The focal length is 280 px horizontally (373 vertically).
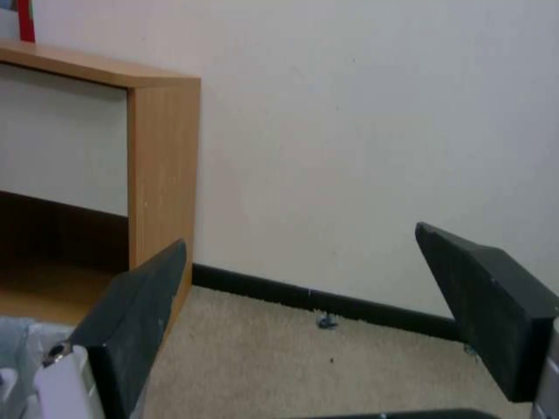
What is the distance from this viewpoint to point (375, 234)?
31.41 inches

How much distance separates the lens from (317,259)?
827 mm

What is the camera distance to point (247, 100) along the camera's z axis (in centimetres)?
71.3

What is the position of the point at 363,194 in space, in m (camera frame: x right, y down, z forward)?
(0.224, -0.035, 0.767)

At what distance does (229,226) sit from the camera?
810mm

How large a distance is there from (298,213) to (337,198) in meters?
0.112

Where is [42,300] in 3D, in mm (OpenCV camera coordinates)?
(-534, 150, 623)

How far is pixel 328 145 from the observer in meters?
0.736

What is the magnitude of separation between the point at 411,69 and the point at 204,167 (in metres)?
0.558

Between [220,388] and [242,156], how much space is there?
16.72 inches

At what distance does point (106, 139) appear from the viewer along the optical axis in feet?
1.396

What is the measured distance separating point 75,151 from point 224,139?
360 millimetres

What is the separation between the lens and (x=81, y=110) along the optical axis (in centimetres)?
41.1

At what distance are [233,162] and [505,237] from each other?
2.537ft

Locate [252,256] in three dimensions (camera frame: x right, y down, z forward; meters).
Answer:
(-0.083, 0.101, 0.834)

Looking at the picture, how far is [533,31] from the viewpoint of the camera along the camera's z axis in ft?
2.113

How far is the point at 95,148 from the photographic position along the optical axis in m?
0.431

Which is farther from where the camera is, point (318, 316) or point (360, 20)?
point (318, 316)

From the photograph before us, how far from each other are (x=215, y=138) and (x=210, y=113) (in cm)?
5.0
